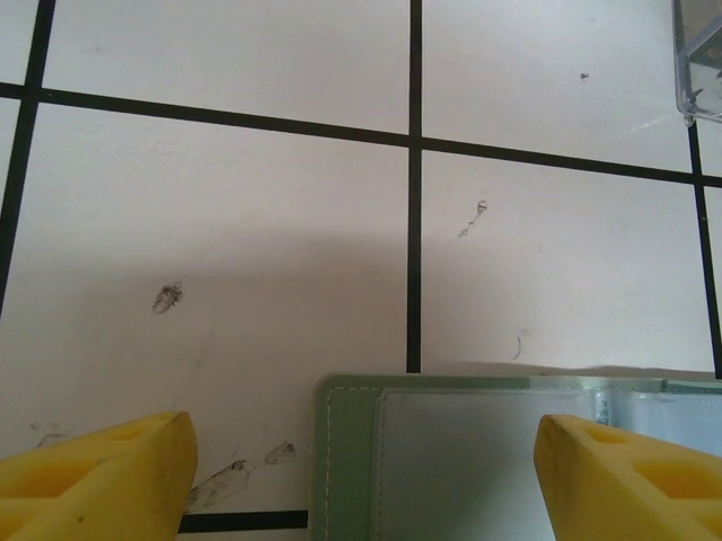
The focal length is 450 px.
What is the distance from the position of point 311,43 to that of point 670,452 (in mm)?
128

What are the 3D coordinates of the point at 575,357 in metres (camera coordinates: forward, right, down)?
(0.127, 0.062, 0.024)

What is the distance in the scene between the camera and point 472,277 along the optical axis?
12.5cm

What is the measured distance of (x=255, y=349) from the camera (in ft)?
0.361

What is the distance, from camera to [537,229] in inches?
5.20

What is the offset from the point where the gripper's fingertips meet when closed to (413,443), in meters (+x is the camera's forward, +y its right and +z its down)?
(0.020, 0.013, 0.009)

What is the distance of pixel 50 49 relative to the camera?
112mm

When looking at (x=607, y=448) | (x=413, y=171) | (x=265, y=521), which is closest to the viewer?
(x=607, y=448)

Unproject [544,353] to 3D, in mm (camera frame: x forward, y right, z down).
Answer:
(126, 52, 23)

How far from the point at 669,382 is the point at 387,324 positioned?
87mm

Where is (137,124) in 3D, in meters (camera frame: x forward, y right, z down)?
(0.114, -0.057, -0.038)

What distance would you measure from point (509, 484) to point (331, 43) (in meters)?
0.132

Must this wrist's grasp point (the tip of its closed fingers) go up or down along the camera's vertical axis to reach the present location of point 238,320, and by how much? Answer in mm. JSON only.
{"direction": "up", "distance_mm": 22}

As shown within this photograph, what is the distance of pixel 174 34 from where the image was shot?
0.120 m

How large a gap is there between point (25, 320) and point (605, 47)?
18.9 cm

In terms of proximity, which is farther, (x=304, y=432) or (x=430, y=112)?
(x=430, y=112)

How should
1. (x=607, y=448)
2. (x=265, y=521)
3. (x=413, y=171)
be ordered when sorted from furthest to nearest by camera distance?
(x=413, y=171)
(x=265, y=521)
(x=607, y=448)

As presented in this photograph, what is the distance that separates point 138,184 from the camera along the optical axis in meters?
0.111

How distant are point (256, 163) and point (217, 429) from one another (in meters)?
0.068

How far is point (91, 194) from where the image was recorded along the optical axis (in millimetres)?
108

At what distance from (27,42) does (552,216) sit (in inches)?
5.88

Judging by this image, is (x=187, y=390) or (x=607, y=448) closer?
(x=607, y=448)

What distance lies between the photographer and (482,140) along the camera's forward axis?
134 mm

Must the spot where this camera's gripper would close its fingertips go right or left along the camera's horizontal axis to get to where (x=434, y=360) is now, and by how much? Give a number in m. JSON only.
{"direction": "right", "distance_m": 0.019}

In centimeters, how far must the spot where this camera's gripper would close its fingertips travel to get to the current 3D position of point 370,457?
2.1

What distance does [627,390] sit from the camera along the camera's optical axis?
0.127 metres

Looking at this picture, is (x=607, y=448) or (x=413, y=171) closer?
(x=607, y=448)
